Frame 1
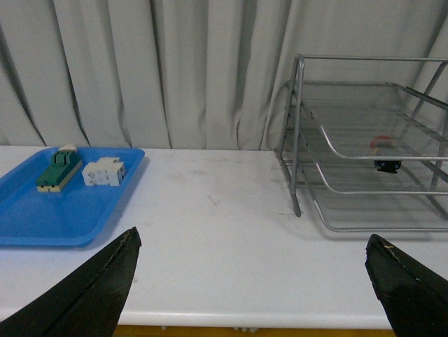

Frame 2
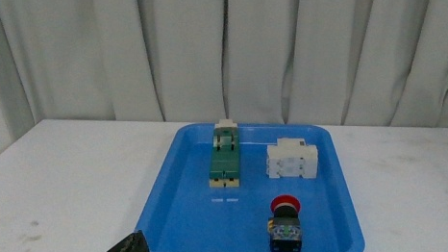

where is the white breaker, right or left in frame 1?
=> left
